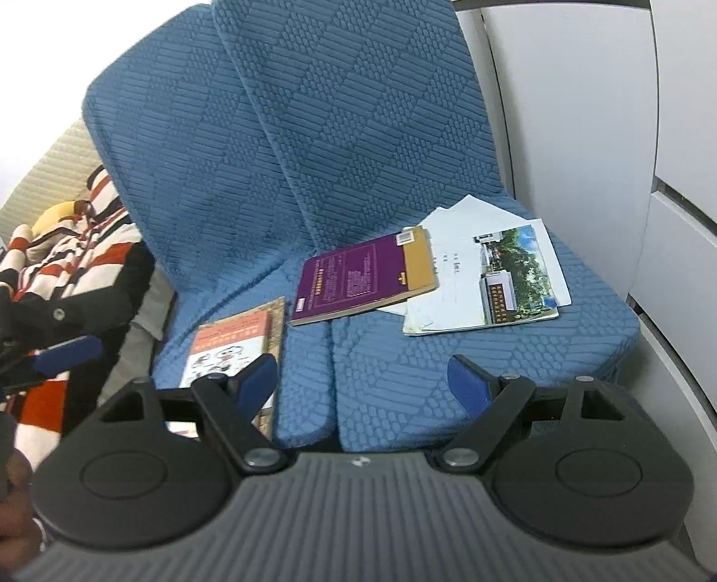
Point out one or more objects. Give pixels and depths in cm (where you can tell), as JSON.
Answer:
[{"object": "yellow plush", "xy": [56, 216]}, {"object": "purple book", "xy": [357, 280], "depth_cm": 51.5}, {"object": "orange-and-white book", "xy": [229, 339], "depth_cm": 50.3}]

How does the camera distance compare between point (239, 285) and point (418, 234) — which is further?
point (239, 285)

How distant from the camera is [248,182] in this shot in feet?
1.836

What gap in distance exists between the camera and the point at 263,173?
0.548 meters

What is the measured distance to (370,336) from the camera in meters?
0.446

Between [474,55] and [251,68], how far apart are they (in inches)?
16.42

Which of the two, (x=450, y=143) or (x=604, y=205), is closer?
(x=604, y=205)

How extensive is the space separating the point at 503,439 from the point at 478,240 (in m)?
0.458

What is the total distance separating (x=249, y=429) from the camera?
0.220 feet

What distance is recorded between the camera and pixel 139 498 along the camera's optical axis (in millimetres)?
40

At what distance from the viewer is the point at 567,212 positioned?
0.520m

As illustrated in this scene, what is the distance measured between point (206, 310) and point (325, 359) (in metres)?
0.319

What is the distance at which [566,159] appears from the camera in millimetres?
453

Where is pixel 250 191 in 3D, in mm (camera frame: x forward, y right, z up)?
(570, -196, 177)

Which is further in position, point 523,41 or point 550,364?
point 523,41

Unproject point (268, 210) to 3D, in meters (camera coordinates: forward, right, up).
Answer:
(0.595, -0.166, 0.147)

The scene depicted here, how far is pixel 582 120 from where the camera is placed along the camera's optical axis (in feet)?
1.195

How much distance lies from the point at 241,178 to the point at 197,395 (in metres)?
0.550
